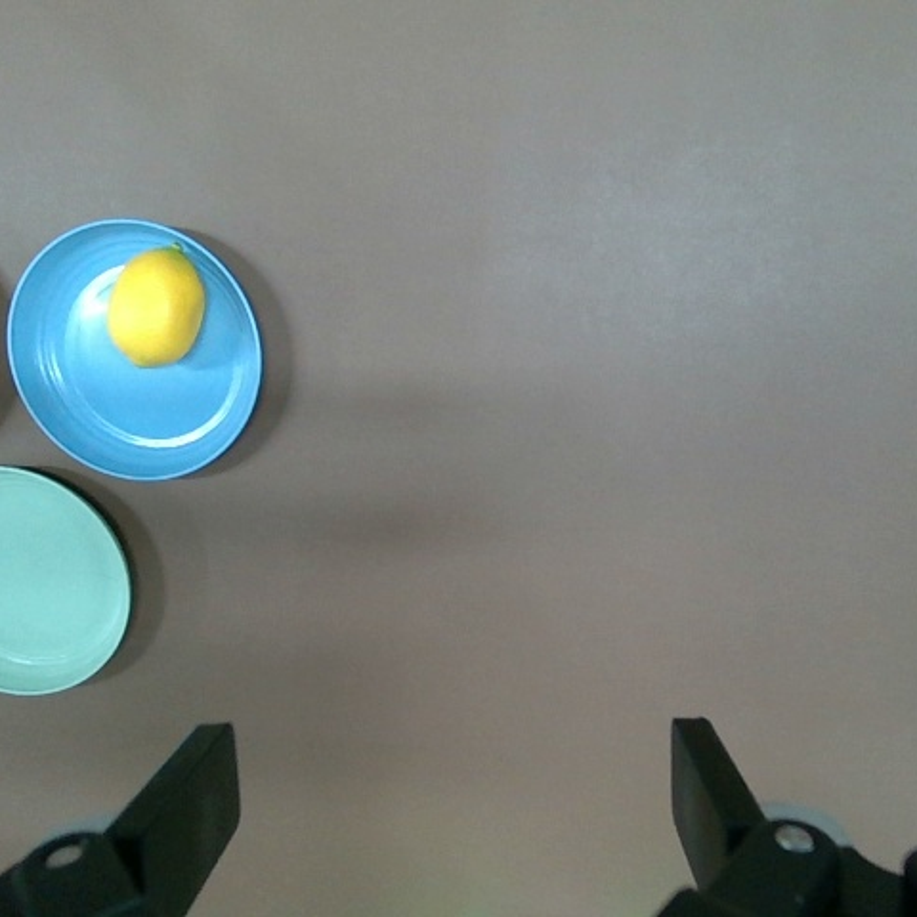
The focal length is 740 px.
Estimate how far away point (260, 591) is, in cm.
62.4
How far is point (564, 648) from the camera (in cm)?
61.9
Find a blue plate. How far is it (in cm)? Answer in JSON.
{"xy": [142, 425], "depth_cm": 58.9}
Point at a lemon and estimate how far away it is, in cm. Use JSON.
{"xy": [153, 316], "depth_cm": 51.3}
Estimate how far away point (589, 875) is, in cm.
65.9
